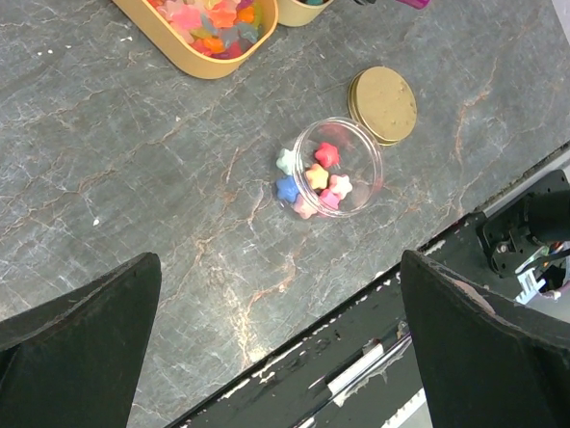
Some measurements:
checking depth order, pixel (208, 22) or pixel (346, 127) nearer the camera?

Pixel (208, 22).

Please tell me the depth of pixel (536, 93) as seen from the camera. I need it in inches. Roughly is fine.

About 23 in.

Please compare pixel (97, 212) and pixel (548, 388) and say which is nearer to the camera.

Pixel (548, 388).

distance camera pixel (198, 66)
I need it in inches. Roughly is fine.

About 13 in.

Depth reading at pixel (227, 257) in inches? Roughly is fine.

About 14 in.

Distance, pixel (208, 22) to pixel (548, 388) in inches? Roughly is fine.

About 13 in.

